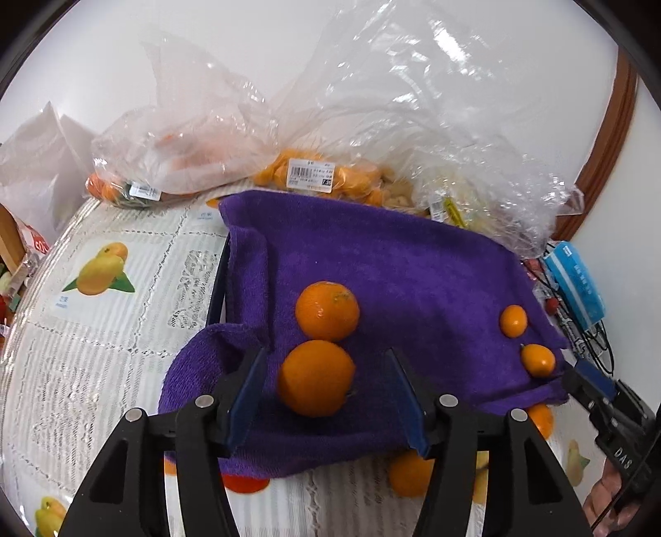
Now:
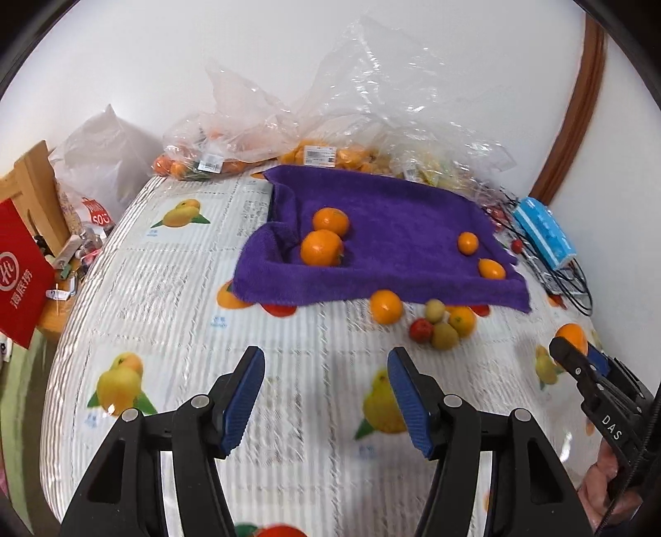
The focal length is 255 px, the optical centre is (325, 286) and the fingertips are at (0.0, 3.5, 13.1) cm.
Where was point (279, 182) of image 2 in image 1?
[239, 226]
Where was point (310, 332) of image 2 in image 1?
[294, 516]
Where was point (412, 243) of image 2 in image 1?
[444, 326]
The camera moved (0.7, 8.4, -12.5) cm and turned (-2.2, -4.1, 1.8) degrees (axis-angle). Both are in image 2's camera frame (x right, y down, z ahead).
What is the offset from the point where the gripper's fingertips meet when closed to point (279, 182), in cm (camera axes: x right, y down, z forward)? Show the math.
Same point in image 1: (239, 226)
Lens distortion: too large to triangulate
Depth ~ 31.6 cm
Right of the camera ~ -6.2 cm
Down from the camera ~ -13.9 cm
Offset = (right, down, depth) - fingertips = (-6.2, -13.9, 31.6) - (0.0, 3.5, 13.1) = (-6.2, -17.4, 18.5) cm
If I closed now, would that point be between the fingertips? no
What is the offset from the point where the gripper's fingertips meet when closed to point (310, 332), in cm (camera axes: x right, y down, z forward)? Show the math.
Same point in image 1: (294, 516)
Lens distortion: too large to triangulate
Depth ~ 22.9 cm
Right of the camera = (x - centre x) * depth / focal length = (310 - 325) * 22.9 / 255 = -1.3 cm
Down from the camera = (y - centre y) * depth / focal length = (332 - 286) * 22.9 / 255 = 4.1 cm
Offset = (right, down, depth) - fingertips = (-1.3, 4.1, 22.9) - (0.0, 3.5, 13.1) = (-1.3, 0.6, 9.8) cm
If I closed now, would that point be between the fingertips? no
